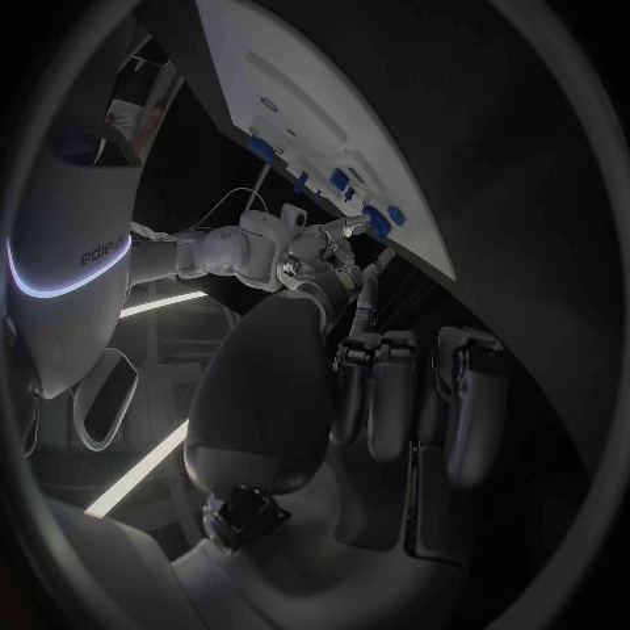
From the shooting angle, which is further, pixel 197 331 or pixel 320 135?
pixel 197 331

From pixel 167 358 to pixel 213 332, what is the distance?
2.559 ft

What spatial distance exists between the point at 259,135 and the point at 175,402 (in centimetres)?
227.1

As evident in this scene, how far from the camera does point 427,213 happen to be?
0.510 feet

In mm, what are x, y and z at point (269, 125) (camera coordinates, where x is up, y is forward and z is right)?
(246, 219, -77)

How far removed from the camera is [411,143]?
0.098m

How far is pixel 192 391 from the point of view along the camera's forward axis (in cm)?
176.4

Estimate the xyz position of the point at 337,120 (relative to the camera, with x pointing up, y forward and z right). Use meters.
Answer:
(0.141, 0.122, 0.018)

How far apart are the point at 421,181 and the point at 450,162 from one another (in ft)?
0.157

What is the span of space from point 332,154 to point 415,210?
0.392ft

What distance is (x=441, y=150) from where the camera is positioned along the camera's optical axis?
0.267 ft

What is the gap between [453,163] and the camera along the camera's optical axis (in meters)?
0.082

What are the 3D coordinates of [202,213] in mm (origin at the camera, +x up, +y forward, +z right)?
(584, 1033, -812)

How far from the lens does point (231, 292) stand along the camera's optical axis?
1.477m

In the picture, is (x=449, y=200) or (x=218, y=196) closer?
(x=449, y=200)

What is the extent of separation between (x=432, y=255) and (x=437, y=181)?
0.145 m

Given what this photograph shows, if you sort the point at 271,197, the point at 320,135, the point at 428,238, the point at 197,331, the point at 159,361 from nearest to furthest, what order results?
the point at 320,135 → the point at 428,238 → the point at 271,197 → the point at 159,361 → the point at 197,331

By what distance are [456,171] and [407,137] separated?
4.0 cm

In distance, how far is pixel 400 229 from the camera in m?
0.258

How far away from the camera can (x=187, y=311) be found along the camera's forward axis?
227.3cm

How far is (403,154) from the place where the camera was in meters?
0.117

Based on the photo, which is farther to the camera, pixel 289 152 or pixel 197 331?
pixel 197 331

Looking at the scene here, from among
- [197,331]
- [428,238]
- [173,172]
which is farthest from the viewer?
[197,331]
